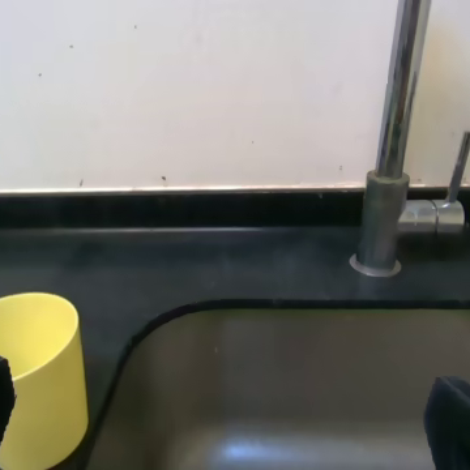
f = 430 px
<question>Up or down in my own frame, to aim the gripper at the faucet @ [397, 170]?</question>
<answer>down</answer>
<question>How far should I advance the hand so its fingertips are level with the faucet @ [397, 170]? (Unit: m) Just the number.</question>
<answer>0.290</answer>
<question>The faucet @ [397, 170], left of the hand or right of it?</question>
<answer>right</answer>
